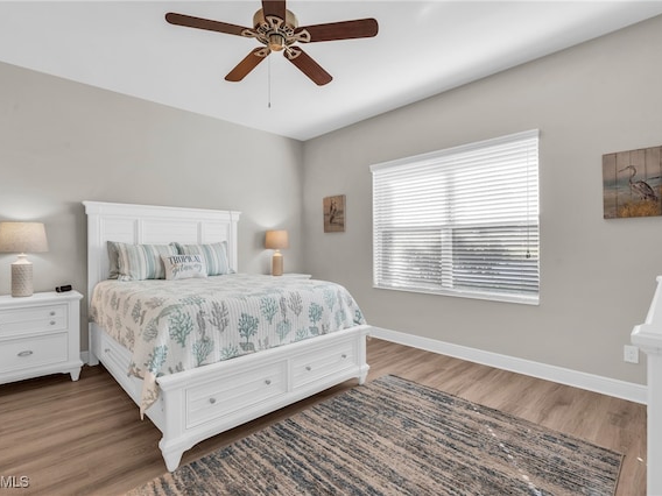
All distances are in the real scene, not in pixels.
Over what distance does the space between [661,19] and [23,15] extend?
432 centimetres

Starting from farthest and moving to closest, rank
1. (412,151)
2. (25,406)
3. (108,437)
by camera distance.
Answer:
1. (412,151)
2. (25,406)
3. (108,437)

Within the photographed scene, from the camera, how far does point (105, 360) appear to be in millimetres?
2908

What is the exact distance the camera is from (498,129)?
10.4 ft

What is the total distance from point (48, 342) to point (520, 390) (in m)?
3.75

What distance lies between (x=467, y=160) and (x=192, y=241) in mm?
3058

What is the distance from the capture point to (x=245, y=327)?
2086 millimetres

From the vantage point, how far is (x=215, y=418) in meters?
1.93

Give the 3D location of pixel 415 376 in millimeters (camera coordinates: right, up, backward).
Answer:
(727, -1112, -2996)

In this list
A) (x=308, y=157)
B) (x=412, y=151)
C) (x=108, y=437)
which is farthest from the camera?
(x=308, y=157)

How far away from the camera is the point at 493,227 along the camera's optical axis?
127 inches

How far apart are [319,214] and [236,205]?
1.17 meters

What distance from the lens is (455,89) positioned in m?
3.45

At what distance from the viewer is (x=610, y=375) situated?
8.57 feet

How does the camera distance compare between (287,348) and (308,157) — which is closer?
(287,348)

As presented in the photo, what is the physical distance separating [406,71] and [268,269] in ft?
9.67

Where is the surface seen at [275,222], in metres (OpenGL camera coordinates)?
(-0.79, 0.35, -4.85)

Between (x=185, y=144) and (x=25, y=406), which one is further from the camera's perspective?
(x=185, y=144)

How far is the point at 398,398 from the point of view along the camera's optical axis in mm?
2556

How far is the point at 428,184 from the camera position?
12.2ft

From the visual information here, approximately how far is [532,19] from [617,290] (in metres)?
2.03

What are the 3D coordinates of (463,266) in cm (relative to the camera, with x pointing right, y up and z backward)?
(130, -18, -344)

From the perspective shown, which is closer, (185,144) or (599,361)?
(599,361)
